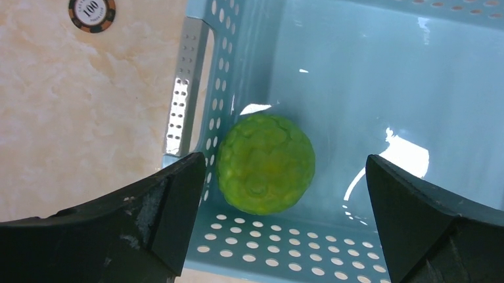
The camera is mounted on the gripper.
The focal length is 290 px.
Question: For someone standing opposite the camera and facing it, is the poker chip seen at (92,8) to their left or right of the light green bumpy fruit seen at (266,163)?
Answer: right

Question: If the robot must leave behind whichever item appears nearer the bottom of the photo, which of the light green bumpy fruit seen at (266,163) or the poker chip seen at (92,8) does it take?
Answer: the poker chip

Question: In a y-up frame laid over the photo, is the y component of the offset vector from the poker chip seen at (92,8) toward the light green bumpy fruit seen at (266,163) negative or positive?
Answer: negative

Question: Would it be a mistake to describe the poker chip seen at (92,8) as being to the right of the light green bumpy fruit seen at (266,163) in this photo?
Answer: yes

